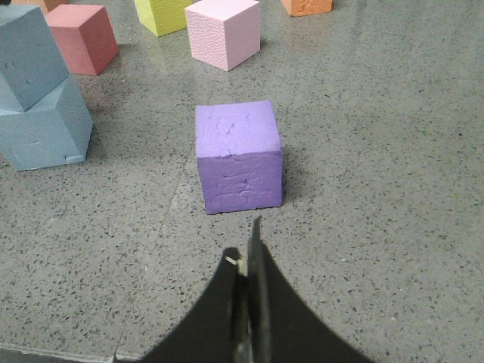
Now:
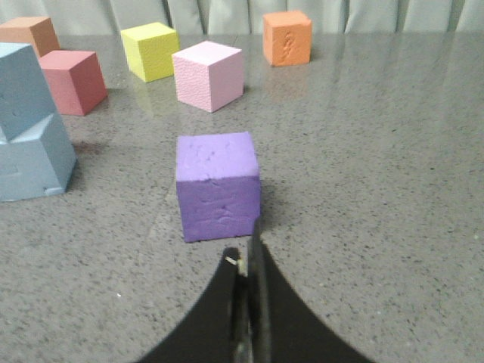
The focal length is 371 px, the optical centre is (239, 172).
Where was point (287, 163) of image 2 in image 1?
[308, 129]
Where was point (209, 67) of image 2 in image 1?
[224, 23]
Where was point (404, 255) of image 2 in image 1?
[427, 229]
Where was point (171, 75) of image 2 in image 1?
[184, 28]
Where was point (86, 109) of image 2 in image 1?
[98, 68]
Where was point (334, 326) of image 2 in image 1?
[356, 302]
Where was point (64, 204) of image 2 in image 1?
[85, 173]
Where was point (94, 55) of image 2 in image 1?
[104, 9]
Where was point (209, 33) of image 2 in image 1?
out of view
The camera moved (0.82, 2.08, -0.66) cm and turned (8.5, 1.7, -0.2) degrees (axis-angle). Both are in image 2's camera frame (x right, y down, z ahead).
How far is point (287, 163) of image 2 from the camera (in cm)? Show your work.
Same point in image 1: (308, 129)
Lens distortion: small
Without the rotation = (308, 129) rotated by (-8.5, -1.7, 0.2) degrees = (296, 185)
Disparity in y = 185 - 163 = 22 px
Pixels from centre = 185 - 172 = 13 px
Depth = (focal length * move down - pixels from centre * move ahead) / disparity = (371 * 2.08 - 13 * (-0.66)) / 22 = (771.68 - (-8.58)) / 22 = 780.26 / 22 = 35.5 cm
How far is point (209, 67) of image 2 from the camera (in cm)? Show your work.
Same point in image 1: (224, 23)
Lens distortion: small
Without the rotation = (224, 23) rotated by (-8.5, -1.7, 0.2) degrees = (214, 84)
Disparity in y = 84 - 67 = 17 px
Pixels from centre = 84 - 172 = -88 px
Depth = (focal length * move down - pixels from centre * move ahead) / disparity = (371 * 2.08 - (-88) * (-0.66)) / 17 = (771.68 - 58.08) / 17 = 713.6 / 17 = 42.0 cm
